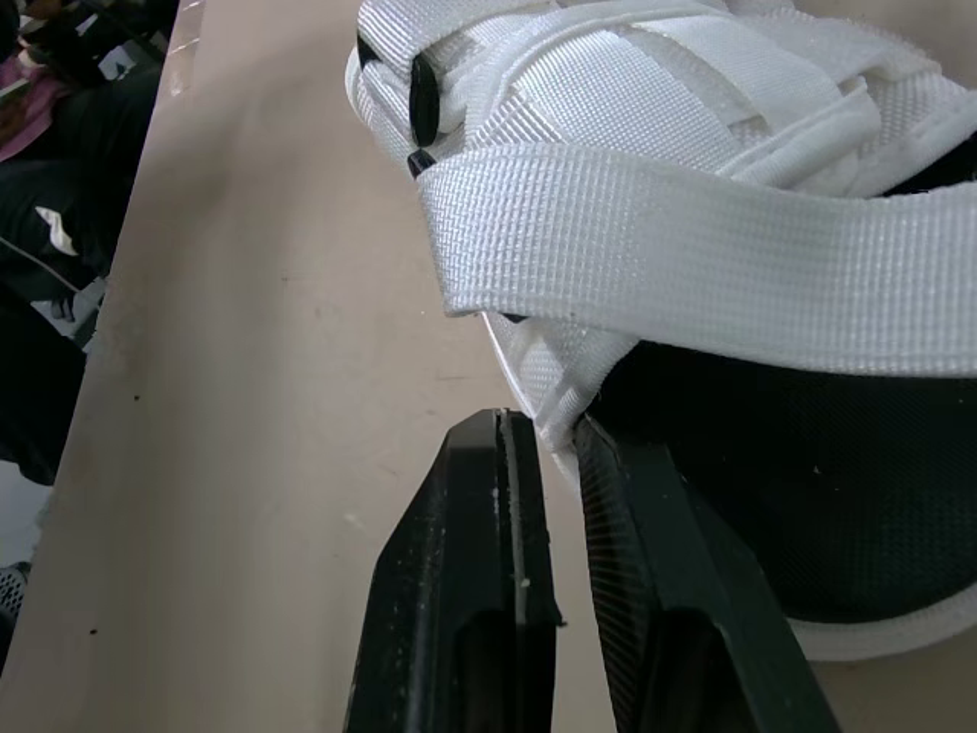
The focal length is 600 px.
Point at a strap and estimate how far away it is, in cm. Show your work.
Pixel: (652, 251)
Opposite edges: (690, 346), (707, 175)
Apparent size = sqrt((707 - 690)**2 + (346 - 175)**2) = 172 px
Physical size ~ 2.2 cm
Distance = focal length * physical size / apparent size = 600 * 2.2 / 172 = 7.7 cm
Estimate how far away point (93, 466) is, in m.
0.175
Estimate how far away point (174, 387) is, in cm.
18.3
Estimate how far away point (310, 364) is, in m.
0.168
